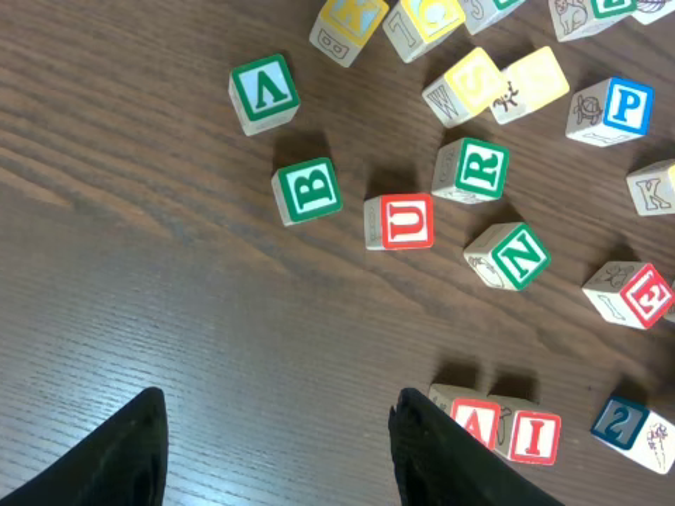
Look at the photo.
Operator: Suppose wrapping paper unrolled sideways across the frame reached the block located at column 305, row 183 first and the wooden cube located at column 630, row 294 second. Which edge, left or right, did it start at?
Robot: left
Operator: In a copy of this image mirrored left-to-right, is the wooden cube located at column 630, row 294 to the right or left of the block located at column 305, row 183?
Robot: left
